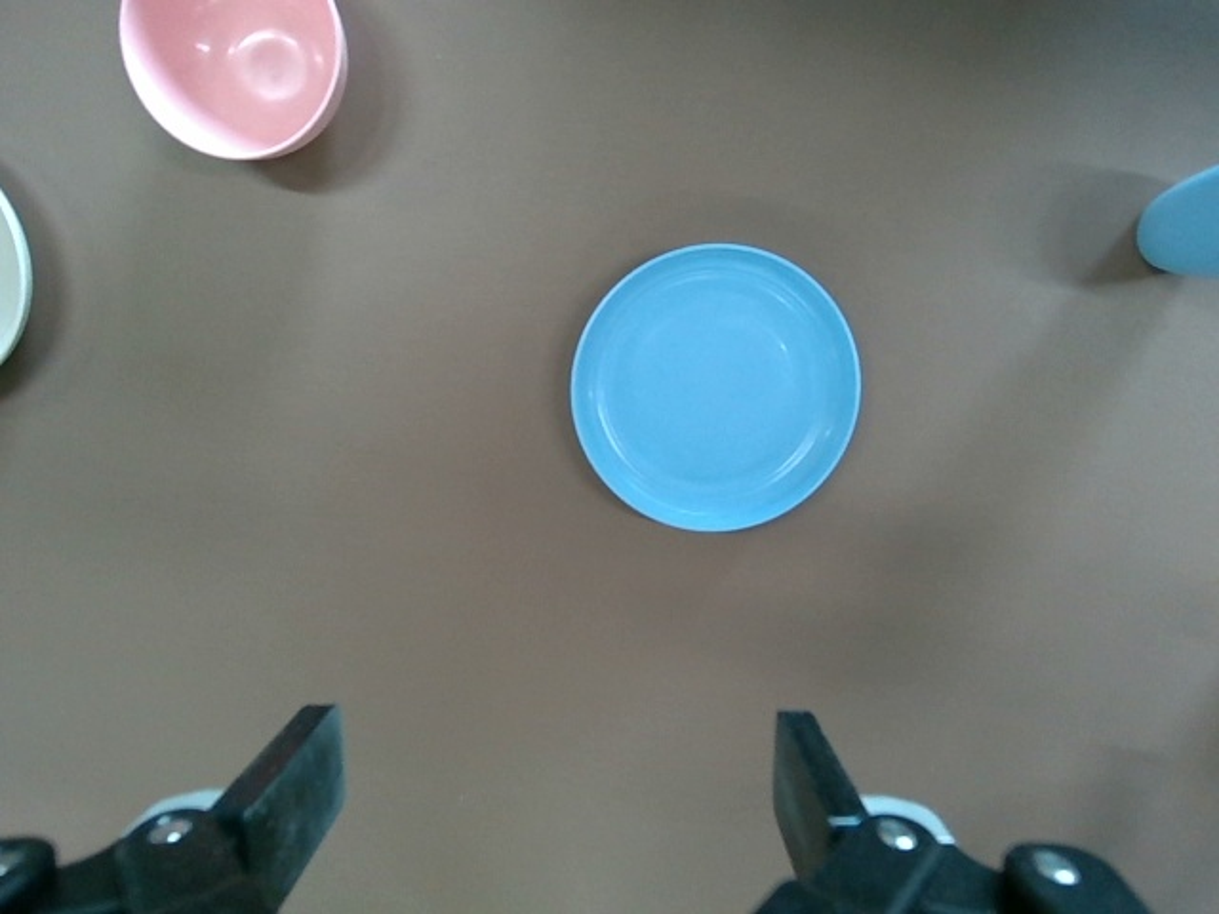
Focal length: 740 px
- Tell me if the blue plate at (x=717, y=360) is wider than 80 millimeters.
1: Yes
2: No
- 1
